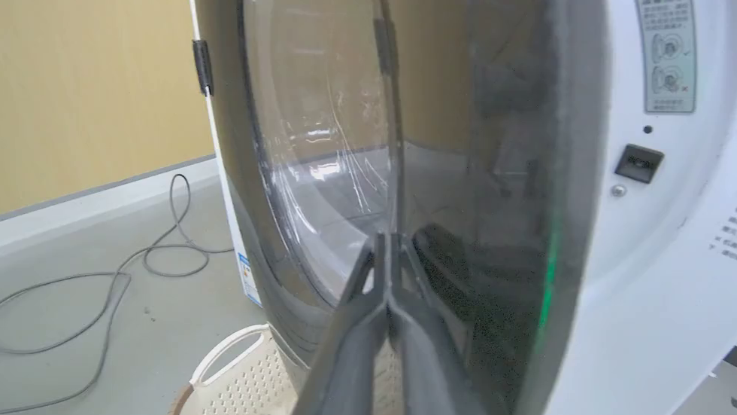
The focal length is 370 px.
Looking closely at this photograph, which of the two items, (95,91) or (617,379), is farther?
(95,91)

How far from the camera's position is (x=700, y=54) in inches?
7.71

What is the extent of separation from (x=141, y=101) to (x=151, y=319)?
0.59 metres

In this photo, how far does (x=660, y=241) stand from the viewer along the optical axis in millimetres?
232

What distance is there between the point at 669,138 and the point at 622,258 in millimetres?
89

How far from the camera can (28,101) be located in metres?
0.81

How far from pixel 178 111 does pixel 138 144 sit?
139mm

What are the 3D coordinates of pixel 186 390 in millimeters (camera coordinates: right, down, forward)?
(-213, 213, 421)

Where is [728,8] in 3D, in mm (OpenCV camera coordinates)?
(185, -103, 178)

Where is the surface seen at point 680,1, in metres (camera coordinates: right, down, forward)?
(0.171, -0.114, 0.194)

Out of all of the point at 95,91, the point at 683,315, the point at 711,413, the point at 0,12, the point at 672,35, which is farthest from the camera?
the point at 95,91

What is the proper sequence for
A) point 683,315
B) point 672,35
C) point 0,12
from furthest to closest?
1. point 0,12
2. point 683,315
3. point 672,35

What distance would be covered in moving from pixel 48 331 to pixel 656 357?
3.039ft

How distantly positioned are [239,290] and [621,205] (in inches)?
28.66

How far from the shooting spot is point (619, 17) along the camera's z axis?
0.705 ft

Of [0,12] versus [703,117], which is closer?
[703,117]

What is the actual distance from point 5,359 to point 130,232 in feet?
1.28

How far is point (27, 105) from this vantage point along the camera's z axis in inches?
31.98

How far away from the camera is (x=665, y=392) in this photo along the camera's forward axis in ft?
0.85

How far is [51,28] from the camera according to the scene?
789 mm

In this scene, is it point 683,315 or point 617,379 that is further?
point 617,379

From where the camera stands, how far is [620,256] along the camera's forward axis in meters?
0.26

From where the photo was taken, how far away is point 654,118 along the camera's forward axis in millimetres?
221
